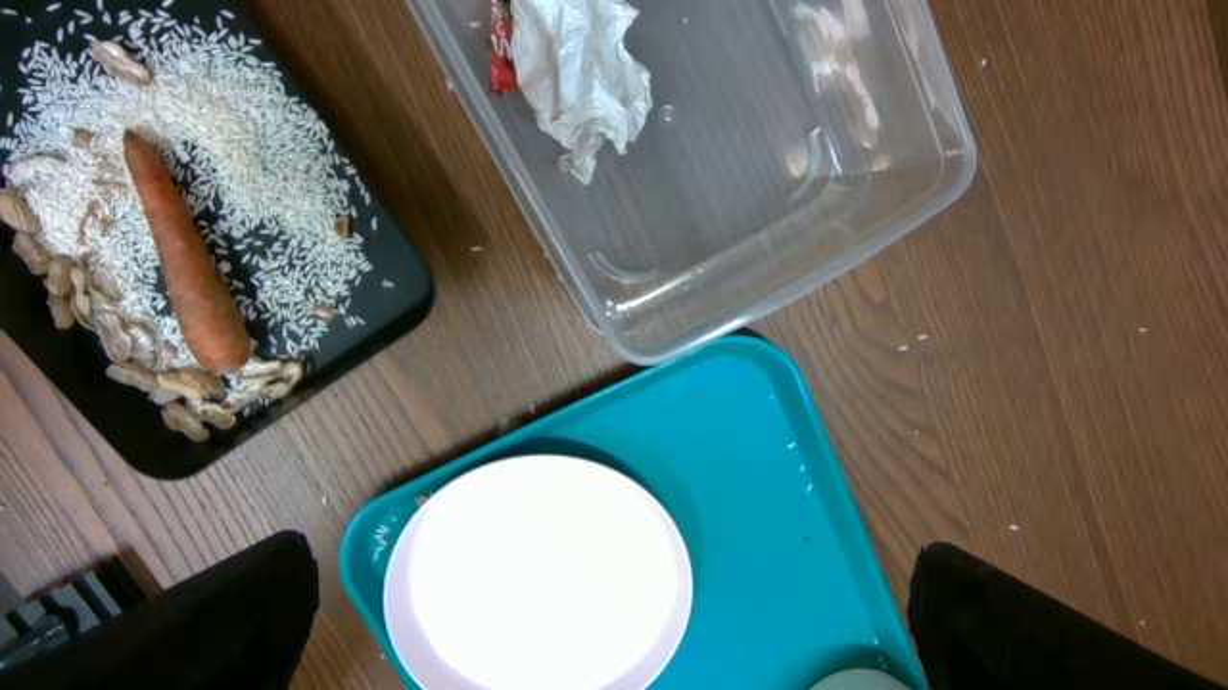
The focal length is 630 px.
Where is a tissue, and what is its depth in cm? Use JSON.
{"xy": [586, 89], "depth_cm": 30.0}
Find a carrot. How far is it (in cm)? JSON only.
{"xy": [202, 303], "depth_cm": 31.8}
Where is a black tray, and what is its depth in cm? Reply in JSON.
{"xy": [66, 351], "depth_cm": 31.5}
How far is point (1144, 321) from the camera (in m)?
0.419
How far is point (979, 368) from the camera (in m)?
0.411
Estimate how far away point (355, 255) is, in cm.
34.4
